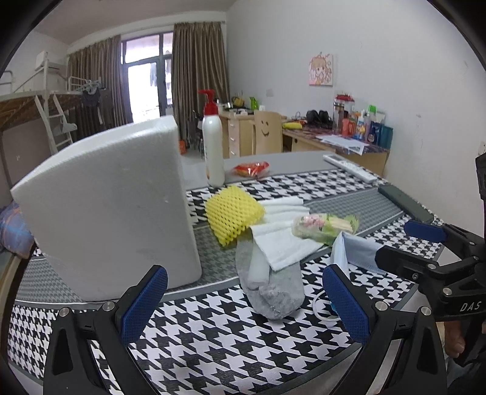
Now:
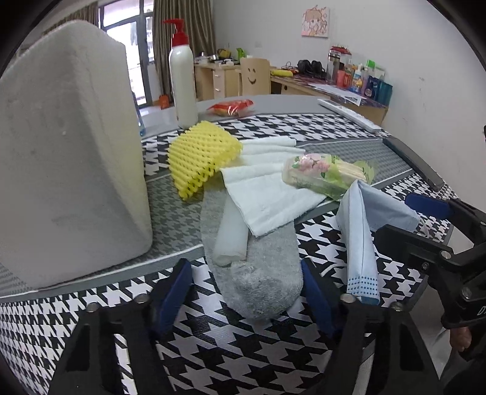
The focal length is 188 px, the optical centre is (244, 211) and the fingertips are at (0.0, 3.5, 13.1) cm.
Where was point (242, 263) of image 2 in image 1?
[267, 285]
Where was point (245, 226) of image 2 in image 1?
[267, 264]
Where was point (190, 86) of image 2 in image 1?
[220, 153]
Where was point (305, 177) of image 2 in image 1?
[307, 231]
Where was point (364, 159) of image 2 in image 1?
[358, 210]
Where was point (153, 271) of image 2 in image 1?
[203, 293]
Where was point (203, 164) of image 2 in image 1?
[238, 222]
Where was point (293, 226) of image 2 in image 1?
[299, 264]
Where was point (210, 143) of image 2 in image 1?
[241, 206]
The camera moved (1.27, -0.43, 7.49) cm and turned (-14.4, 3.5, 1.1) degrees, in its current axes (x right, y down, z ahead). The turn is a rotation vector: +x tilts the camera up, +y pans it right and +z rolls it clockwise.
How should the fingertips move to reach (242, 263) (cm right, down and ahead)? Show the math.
In image 1: (267, 285)
Lens distortion: too large to triangulate
Depth by eye: about 11.2 cm
Right of the camera = (x - centre x) * depth / focal length = (242 - 244) * 11.2 / 188 = -0.1 cm
Down from the camera = (y - centre y) * depth / focal length = (263 - 211) * 11.2 / 188 = 3.1 cm
From the fingertips = (right, down, depth) - fingertips = (-0.1, 3.1, 11.2) - (0.0, 3.5, 13.1) = (-0.1, -0.4, -1.9) cm
Would closing now pinch that exact spot? yes
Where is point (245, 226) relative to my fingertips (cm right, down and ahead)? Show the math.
In image 1: (267, 264)
Lens distortion: too large to triangulate
Depth by eye: about 13.4 cm
Right of the camera = (x - centre x) * depth / focal length = (245 - 244) * 13.4 / 188 = 0.1 cm
Down from the camera = (y - centre y) * depth / focal length = (226 - 211) * 13.4 / 188 = 1.1 cm
From the fingertips = (right, down, depth) - fingertips = (0.1, 1.1, 13.4) - (0.0, 3.5, 13.1) = (0.1, -2.4, 0.3) cm
Would closing now pinch that exact spot? no
